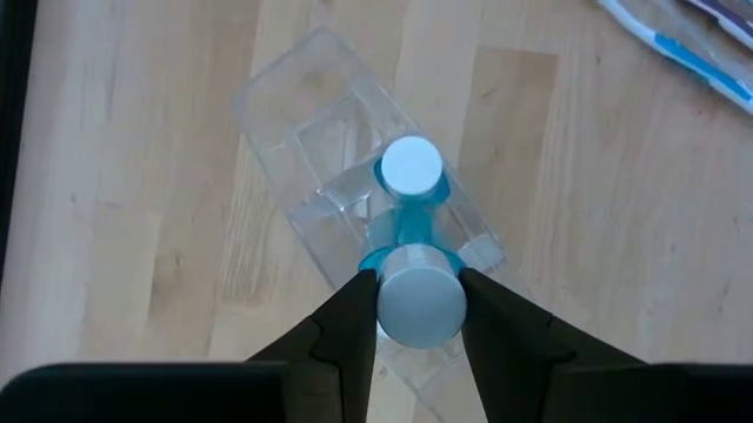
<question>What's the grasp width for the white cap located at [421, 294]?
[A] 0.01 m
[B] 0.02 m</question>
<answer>[B] 0.02 m</answer>
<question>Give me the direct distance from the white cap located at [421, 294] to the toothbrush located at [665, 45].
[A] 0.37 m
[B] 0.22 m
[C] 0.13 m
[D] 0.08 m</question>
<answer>[B] 0.22 m</answer>
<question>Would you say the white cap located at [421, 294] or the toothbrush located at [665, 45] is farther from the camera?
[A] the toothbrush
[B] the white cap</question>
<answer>[A] the toothbrush</answer>
